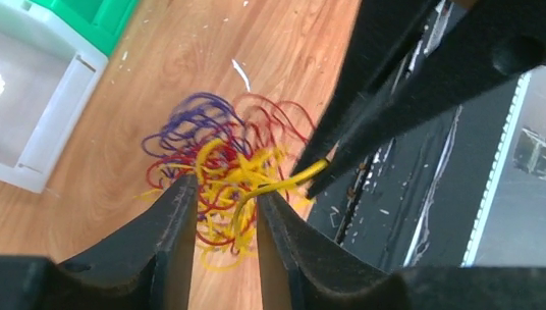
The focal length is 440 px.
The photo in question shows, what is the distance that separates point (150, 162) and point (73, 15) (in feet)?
0.439

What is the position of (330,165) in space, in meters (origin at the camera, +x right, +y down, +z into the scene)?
(0.017, 0.003, 0.135)

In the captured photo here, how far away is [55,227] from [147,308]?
1.050 feet

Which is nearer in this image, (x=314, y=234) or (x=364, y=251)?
(x=314, y=234)

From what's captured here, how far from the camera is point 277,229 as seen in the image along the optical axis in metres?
0.102

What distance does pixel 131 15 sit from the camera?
15.09 inches

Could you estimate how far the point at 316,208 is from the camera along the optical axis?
1.371 ft

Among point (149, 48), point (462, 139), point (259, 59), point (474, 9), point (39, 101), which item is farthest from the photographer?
point (462, 139)

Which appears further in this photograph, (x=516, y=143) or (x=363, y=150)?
(x=516, y=143)

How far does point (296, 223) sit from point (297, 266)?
27 millimetres

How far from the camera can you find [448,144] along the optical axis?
0.454 m

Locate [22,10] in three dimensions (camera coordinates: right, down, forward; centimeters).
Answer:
(-17.4, -10.0, 28.4)

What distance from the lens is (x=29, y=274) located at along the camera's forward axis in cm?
3.3

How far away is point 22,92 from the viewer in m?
0.347

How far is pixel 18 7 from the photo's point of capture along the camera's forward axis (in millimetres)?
284

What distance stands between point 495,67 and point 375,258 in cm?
34.8

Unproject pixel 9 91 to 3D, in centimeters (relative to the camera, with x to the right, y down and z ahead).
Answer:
(-22.0, -5.3, 34.4)

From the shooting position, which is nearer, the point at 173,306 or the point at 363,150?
the point at 173,306

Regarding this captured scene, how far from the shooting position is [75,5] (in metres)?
0.367

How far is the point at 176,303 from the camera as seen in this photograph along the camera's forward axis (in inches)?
4.06

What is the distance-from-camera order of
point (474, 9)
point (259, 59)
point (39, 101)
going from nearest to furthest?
point (474, 9)
point (39, 101)
point (259, 59)

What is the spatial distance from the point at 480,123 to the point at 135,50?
0.349 metres

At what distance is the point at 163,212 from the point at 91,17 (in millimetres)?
322
